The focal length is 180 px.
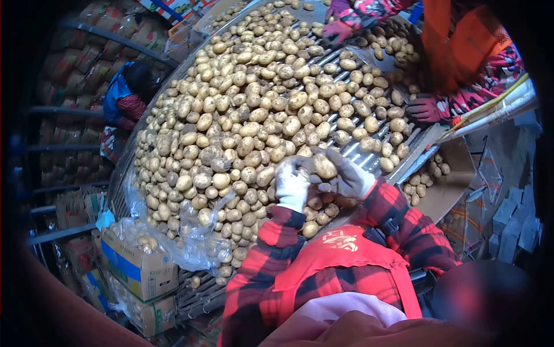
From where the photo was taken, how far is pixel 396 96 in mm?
464

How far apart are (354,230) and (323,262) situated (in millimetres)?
210

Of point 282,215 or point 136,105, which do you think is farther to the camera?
point 136,105

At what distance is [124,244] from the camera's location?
549 mm

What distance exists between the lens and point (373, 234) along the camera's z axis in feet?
1.20

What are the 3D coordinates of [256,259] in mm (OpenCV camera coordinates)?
(-48, 181, 364)

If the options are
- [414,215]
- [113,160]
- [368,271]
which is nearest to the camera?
[368,271]

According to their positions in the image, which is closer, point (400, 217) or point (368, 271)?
point (368, 271)

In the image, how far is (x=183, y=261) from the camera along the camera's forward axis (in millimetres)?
571

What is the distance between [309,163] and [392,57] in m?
0.62

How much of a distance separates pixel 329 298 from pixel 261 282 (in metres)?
0.23

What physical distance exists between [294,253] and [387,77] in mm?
661

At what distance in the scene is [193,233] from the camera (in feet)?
1.76

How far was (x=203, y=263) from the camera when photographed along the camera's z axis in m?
0.54

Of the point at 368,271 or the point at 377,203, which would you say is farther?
the point at 377,203

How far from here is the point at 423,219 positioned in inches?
11.13

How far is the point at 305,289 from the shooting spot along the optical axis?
229 millimetres

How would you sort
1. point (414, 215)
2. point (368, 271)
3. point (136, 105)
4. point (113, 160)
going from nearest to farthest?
point (368, 271)
point (414, 215)
point (136, 105)
point (113, 160)

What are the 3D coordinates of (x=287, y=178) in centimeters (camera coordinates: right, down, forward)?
(2.2, -0.1, 38.5)

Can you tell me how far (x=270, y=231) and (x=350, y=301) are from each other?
9.75 inches

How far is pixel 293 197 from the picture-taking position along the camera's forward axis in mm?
382

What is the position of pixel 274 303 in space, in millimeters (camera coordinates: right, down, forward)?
(-5, 190, 223)

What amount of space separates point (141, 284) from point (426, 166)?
1417 millimetres
